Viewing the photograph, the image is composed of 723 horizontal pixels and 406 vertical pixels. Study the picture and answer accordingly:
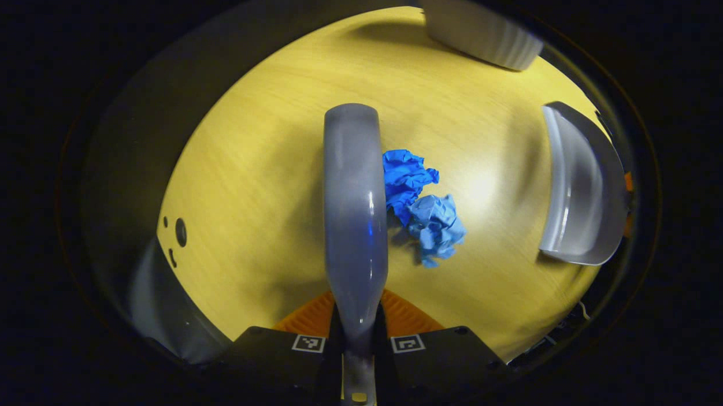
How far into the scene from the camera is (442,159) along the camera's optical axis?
142 millimetres

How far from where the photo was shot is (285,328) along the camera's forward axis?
0.070m

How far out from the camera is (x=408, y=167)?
11.8 cm

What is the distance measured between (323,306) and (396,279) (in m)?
0.064

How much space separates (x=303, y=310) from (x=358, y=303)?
36 millimetres

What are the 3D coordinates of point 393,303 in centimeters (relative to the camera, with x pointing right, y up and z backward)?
(2.1, -7.2, -9.9)

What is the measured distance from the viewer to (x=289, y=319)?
0.255ft

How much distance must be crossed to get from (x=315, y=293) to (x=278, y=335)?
0.093 m

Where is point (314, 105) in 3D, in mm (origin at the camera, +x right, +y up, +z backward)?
(-48, 116, -163)

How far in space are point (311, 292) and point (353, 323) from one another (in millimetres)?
81

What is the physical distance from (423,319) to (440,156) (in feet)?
0.450

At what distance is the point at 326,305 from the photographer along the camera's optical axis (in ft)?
0.321

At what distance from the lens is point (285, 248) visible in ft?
0.508

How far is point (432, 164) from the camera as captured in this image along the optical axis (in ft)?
0.468

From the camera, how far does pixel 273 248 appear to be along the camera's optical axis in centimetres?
15.7

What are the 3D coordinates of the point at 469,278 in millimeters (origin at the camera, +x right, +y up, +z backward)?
(96, -75, -131)

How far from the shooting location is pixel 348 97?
0.158 m
